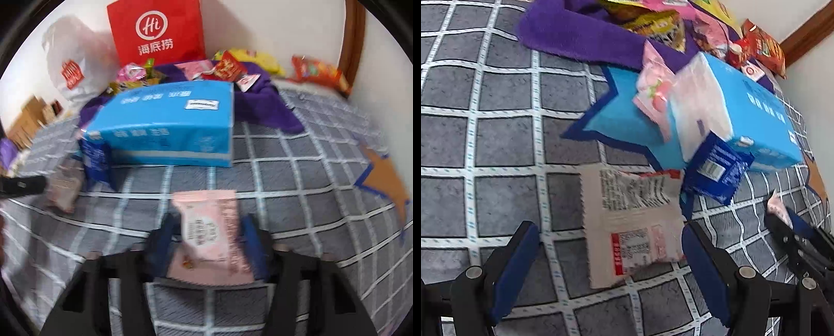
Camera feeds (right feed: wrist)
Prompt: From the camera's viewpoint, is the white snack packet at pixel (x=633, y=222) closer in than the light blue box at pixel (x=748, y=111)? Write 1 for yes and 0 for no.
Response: 1

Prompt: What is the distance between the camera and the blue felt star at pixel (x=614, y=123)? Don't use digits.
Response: one hundred seventy-one millimetres

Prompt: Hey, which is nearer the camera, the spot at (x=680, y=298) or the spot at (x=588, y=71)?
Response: the spot at (x=680, y=298)

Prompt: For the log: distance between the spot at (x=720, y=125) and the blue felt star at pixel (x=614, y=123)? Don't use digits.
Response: seventy-nine millimetres

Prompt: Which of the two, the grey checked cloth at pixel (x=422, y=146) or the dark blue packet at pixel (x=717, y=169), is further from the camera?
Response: the dark blue packet

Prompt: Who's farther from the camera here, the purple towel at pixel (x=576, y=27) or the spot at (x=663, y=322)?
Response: the purple towel at pixel (x=576, y=27)

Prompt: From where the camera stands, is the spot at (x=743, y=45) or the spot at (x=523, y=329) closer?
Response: the spot at (x=523, y=329)

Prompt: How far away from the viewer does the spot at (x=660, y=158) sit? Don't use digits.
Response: one hundred eighty-two millimetres

